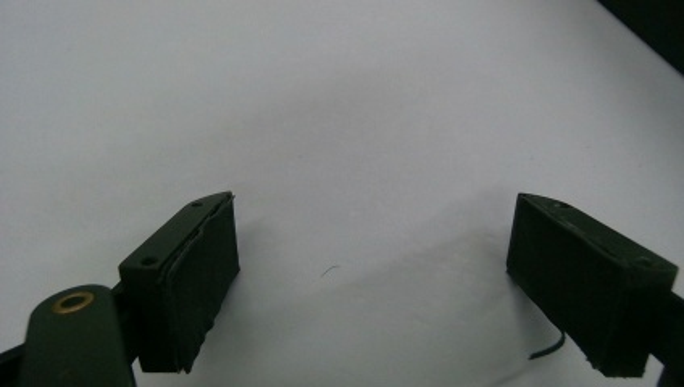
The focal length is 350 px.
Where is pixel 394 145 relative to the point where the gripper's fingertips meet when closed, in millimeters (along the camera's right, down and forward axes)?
(7, -22, 5)

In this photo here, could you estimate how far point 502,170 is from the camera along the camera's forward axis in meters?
0.11

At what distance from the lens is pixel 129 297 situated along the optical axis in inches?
2.36

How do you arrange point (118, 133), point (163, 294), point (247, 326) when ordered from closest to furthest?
point (163, 294) < point (247, 326) < point (118, 133)

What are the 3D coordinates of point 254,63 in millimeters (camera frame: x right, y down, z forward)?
(-33, -49, 132)

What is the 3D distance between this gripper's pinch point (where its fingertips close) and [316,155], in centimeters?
2.7

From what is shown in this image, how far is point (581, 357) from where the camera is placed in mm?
91

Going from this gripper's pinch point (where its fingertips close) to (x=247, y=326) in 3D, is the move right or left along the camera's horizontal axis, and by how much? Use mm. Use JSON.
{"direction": "left", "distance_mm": 36}

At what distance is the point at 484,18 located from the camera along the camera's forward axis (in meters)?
0.14

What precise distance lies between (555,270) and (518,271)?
0.062 feet

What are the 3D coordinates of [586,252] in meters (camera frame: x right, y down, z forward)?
(0.046, 0.011, 0.065)

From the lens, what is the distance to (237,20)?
0.14m

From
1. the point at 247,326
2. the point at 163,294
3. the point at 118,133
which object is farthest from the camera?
the point at 118,133

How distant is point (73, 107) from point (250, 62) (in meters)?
0.07

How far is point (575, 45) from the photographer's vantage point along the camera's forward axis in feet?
0.44

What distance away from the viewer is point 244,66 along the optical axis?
132mm

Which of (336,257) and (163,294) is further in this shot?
(336,257)

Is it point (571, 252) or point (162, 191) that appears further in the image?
point (162, 191)

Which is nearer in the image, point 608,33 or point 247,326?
point 247,326

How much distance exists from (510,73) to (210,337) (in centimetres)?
13.4

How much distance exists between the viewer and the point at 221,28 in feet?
0.46

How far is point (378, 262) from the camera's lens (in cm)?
10.2

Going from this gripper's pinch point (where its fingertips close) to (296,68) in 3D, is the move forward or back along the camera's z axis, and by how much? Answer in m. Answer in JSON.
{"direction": "forward", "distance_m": 0.019}

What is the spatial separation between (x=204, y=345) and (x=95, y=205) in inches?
2.28

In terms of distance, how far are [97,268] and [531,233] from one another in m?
0.12

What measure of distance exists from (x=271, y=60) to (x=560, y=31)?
0.12m

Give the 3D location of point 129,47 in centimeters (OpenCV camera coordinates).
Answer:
(-8.3, -5.7, 13.6)
